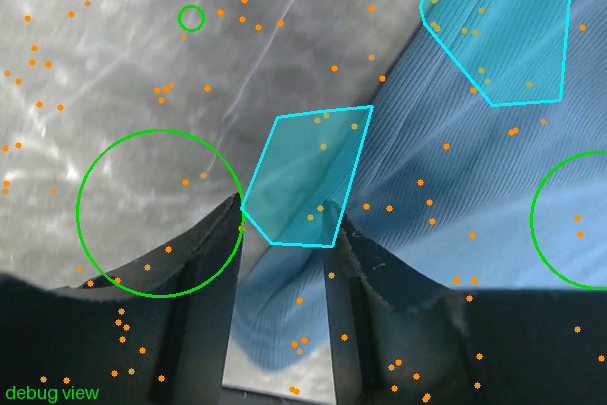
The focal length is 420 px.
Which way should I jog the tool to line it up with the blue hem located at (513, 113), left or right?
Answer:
right
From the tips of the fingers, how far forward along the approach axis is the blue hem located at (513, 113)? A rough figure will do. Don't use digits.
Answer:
three centimetres
